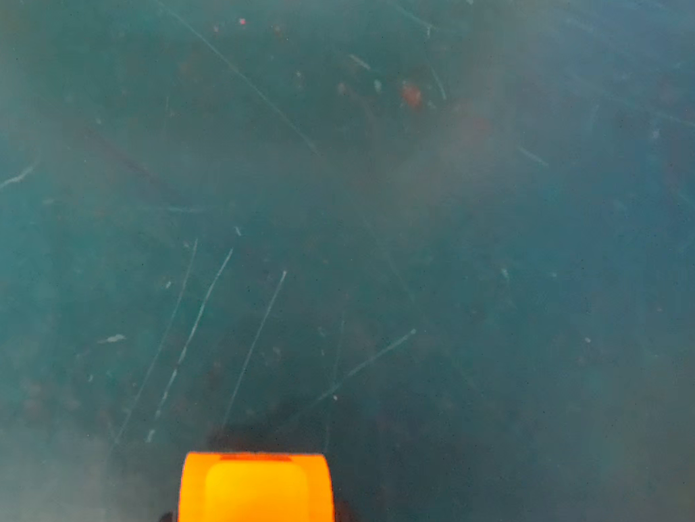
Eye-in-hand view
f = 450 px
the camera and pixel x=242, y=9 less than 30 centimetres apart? yes
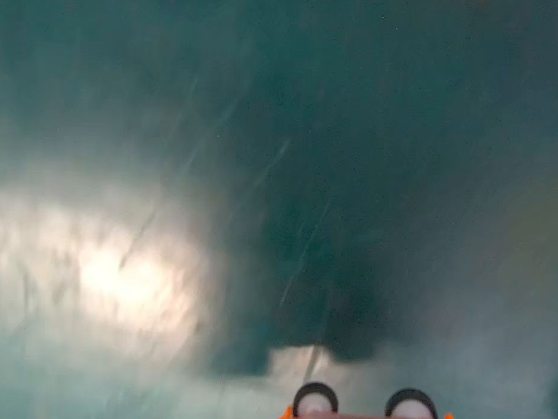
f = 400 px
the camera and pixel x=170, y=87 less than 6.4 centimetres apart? no
